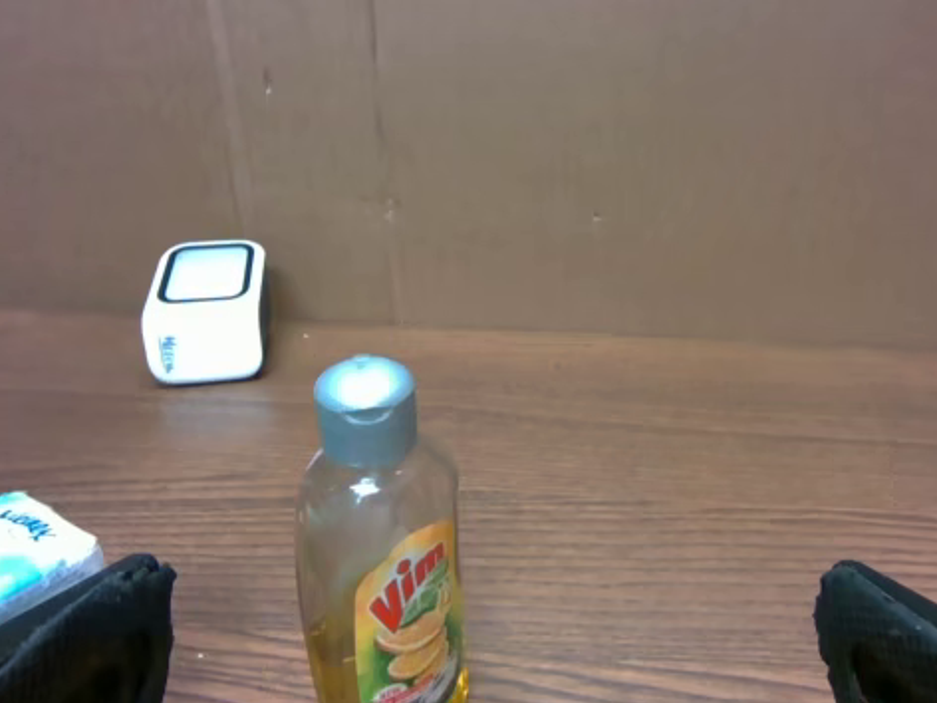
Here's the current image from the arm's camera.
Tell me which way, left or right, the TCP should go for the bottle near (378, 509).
Left
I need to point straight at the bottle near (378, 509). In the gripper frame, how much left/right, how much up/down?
Left 4.2 cm; down 5.8 cm
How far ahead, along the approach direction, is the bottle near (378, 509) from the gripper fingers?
9.3 cm
